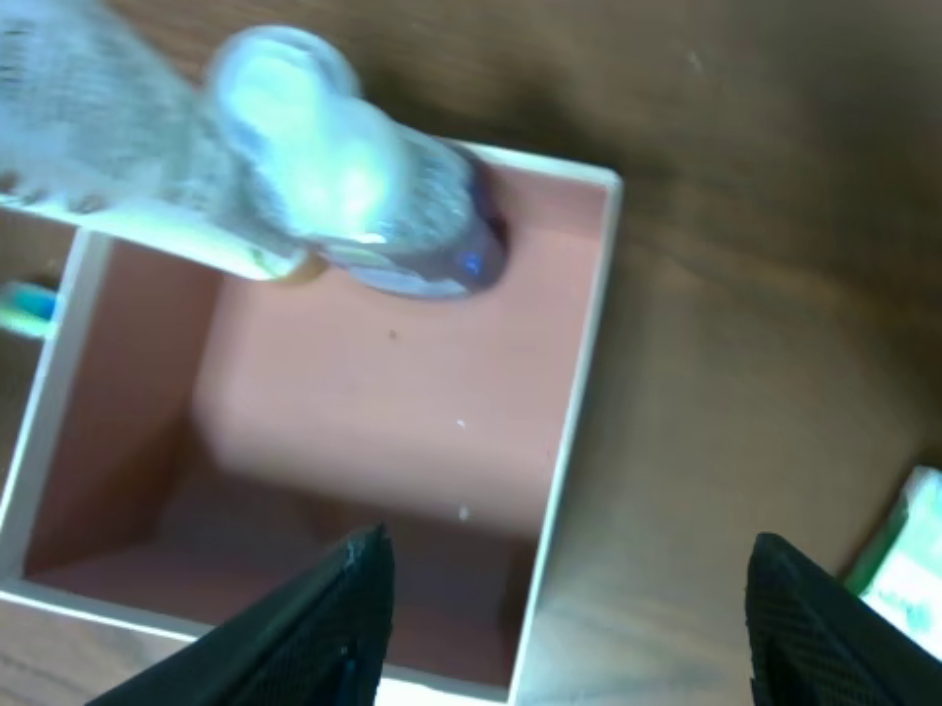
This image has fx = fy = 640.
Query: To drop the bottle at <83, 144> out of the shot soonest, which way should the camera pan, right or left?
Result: Right.
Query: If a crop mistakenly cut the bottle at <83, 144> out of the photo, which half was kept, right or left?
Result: Right.
